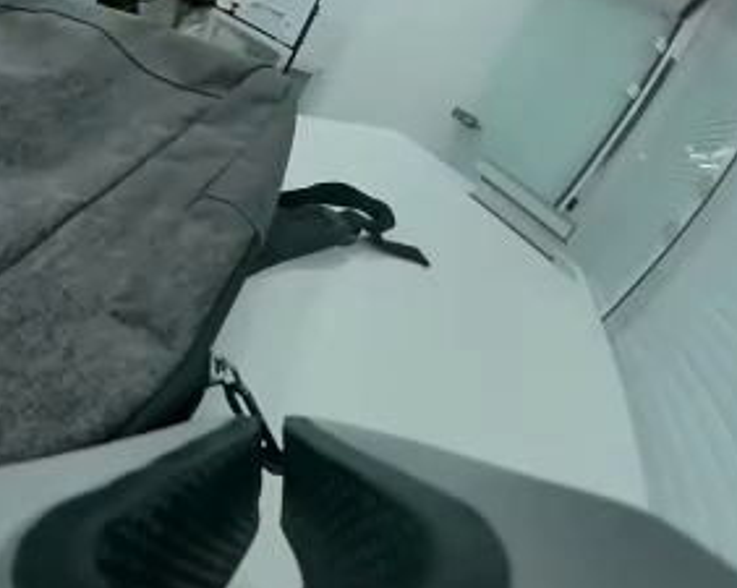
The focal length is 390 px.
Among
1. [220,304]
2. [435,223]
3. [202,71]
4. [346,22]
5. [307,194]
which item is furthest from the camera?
[346,22]

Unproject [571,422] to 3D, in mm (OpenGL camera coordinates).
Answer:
(190, -121, -365)

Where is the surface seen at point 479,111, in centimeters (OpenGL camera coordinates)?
(80.3, 121.6, -254.4)

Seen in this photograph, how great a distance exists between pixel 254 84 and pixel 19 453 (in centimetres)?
25.6

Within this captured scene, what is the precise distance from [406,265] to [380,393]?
186mm

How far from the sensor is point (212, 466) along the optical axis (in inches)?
3.49

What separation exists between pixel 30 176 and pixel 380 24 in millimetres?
3126

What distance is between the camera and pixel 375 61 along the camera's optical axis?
8.768 feet

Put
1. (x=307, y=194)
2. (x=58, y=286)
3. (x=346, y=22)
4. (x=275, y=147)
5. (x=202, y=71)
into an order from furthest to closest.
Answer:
(x=346, y=22) > (x=307, y=194) > (x=202, y=71) > (x=275, y=147) > (x=58, y=286)

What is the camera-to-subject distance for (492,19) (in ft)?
7.541

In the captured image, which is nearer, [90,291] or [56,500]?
[56,500]

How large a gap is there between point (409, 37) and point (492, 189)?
7.550 feet

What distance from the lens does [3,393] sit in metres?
0.068

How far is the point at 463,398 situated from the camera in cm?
29.3

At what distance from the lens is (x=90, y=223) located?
0.410 ft

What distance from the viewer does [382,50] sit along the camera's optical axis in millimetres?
2621

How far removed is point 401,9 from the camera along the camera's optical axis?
246.9cm

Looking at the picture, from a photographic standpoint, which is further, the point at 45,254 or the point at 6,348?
the point at 45,254

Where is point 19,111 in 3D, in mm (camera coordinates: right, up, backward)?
(-177, 90, -137)

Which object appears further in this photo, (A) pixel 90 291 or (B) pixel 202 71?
(B) pixel 202 71

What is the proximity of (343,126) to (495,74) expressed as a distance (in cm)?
224.0

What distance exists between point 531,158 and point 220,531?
9.354ft

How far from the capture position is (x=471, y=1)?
2294mm
